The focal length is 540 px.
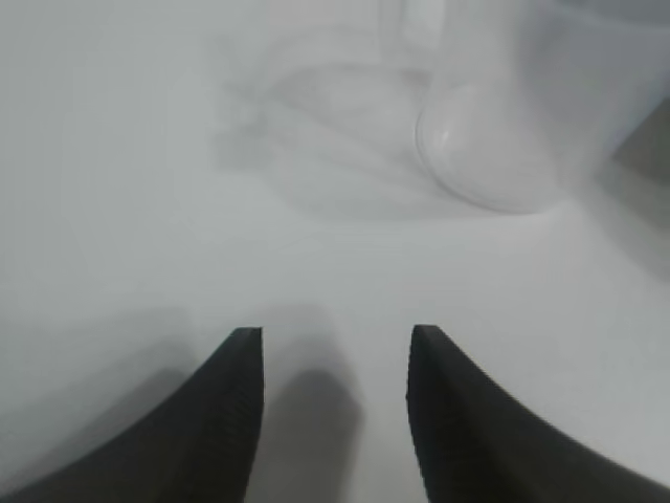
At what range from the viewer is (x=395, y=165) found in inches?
7.66

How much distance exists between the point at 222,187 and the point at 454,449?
0.125 metres

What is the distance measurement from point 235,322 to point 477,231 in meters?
0.085

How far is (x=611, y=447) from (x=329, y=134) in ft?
0.441

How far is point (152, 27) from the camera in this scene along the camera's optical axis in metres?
0.223

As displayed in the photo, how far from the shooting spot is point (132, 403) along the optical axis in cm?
15.0

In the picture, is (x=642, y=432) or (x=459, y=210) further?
(x=459, y=210)

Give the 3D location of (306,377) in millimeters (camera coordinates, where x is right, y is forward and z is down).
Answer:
(-10, 155, 40)

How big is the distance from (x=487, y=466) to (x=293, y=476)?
0.086 metres

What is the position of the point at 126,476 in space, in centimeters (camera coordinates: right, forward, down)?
(-2.5, 6.4, 2.8)

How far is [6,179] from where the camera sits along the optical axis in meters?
0.181

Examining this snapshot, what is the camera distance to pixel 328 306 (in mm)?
165

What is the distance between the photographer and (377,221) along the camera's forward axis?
0.598 ft

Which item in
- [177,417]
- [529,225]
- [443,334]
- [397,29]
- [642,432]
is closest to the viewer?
[177,417]

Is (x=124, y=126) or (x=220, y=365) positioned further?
(x=124, y=126)

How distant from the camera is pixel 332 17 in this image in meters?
0.232

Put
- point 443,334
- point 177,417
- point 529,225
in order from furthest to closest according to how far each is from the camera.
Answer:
1. point 529,225
2. point 443,334
3. point 177,417

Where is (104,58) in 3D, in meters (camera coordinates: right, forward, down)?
(-0.093, 0.213, -0.070)

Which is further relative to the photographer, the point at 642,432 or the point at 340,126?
the point at 340,126

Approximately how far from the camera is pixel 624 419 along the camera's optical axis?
6.04 inches

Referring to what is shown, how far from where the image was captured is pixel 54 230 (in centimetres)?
17.3

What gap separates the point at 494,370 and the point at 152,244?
112 mm

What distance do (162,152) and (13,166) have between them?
4.9cm
